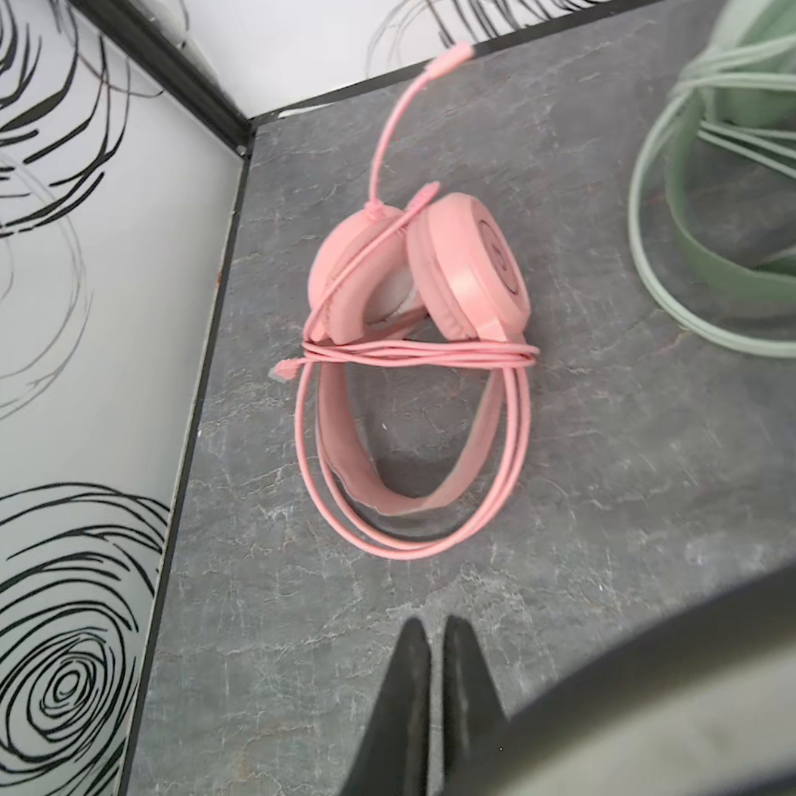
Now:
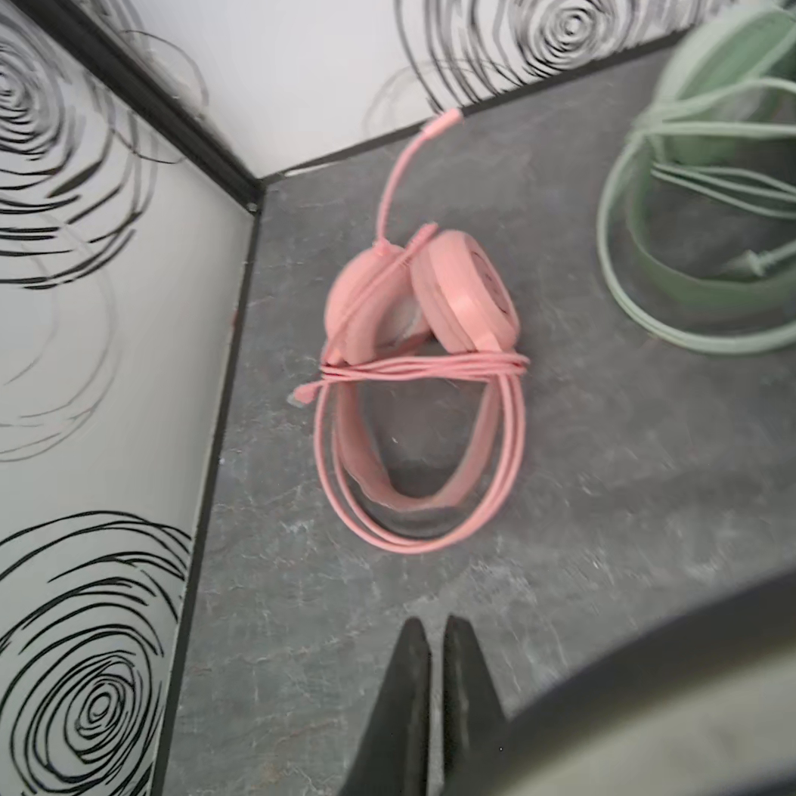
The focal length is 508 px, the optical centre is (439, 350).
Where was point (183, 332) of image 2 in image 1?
[161, 289]
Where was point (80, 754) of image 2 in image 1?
[45, 734]
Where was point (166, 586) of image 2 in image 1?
[142, 561]
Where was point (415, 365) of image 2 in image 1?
[407, 351]
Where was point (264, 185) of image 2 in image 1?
[254, 126]
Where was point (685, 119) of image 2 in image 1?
[746, 69]
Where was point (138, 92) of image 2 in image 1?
[107, 11]
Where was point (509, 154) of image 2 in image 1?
[529, 103]
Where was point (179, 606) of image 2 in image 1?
[156, 583]
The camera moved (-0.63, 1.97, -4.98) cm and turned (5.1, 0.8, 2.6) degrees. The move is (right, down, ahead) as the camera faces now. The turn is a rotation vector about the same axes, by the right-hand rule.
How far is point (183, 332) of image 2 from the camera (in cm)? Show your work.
Match in image 1: (161, 289)
Lens distortion: small
With the camera's turn undone = (161, 289) rotated by (-5.1, -0.8, -2.6) degrees = (152, 347)
Disparity in x = 152 - 183 = -31 px
Pixels from centre = 152 - 439 = -287 px
Depth = (focal length * move right - pixels from centre * move ahead) / disparity = (508 * (-0.63) - (-287) * (-4.98)) / (-31) = (-320.04 - 1429.26) / (-31) = -1749.3 / (-31) = 56.4 cm
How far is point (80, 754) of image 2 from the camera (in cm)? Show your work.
Match in image 1: (45, 734)
Lens distortion: small, but non-square pixels can throw off triangulation
Depth by eye ~ 42.0 cm
